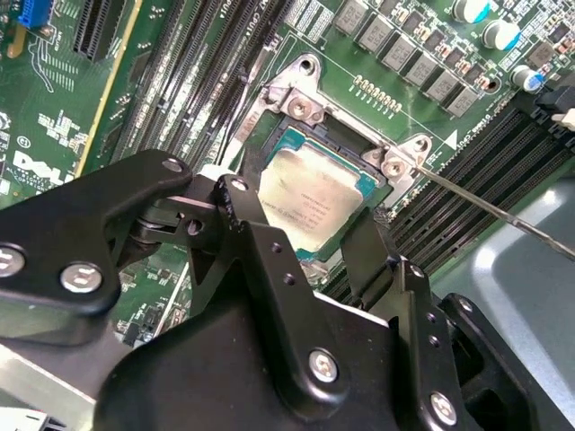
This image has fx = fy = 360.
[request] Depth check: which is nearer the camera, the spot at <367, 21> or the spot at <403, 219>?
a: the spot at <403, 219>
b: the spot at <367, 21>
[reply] b
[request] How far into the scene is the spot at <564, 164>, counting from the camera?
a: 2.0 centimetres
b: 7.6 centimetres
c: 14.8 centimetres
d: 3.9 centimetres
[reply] c
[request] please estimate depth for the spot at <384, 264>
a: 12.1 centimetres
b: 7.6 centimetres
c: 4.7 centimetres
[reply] a
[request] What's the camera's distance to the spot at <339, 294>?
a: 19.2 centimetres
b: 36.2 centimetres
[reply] a
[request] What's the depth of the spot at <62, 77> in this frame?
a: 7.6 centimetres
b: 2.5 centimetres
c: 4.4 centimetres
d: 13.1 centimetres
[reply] d
